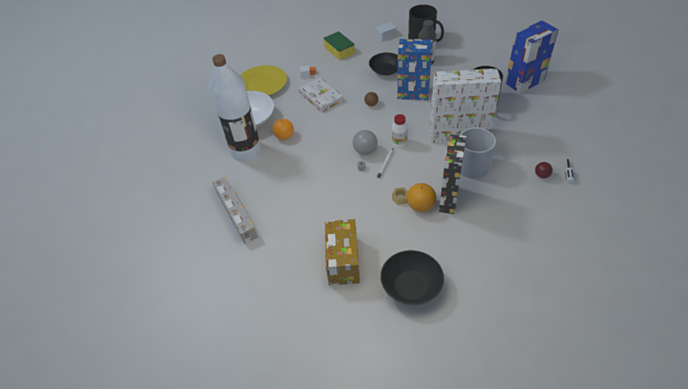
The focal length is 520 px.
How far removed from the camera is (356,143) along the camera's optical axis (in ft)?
4.529

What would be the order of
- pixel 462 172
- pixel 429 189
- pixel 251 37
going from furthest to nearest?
pixel 251 37 > pixel 462 172 > pixel 429 189

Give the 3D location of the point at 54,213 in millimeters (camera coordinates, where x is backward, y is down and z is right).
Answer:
(-1361, 50, -762)

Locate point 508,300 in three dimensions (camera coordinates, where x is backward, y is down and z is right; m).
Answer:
(-1.109, 0.227, 0.353)

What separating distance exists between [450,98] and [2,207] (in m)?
1.222

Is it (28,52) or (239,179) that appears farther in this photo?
(28,52)

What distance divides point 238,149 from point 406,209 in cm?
48.4

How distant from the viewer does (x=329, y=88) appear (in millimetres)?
1587

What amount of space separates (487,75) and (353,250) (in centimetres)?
56.3

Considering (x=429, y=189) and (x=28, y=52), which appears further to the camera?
(x=28, y=52)

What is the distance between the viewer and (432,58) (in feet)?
5.415

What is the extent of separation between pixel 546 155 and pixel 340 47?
741 millimetres

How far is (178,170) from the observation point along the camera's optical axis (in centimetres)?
143.3

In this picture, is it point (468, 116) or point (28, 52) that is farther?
point (28, 52)

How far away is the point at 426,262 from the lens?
1.157 m

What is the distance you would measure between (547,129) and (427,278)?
60.3 cm

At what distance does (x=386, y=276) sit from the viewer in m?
1.142

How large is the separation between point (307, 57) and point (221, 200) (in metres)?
0.658

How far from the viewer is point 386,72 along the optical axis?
63.24 inches

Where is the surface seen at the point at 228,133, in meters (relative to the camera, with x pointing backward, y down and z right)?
(-1.363, -0.162, -0.305)

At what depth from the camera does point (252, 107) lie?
1575mm

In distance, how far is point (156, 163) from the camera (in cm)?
145.7

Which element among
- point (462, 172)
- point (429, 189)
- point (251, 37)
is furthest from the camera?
point (251, 37)
